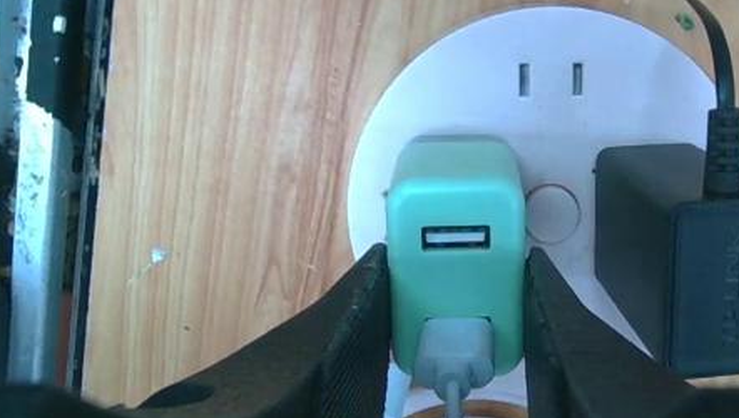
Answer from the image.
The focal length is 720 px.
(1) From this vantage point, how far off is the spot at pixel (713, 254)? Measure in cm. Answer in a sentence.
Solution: The camera is 11.7 centimetres from the spot at pixel (713, 254).
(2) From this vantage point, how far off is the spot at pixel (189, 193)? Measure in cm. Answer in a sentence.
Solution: The camera is 21.8 centimetres from the spot at pixel (189, 193).
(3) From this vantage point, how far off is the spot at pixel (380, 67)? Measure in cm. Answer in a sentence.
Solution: The camera is 20.0 centimetres from the spot at pixel (380, 67).
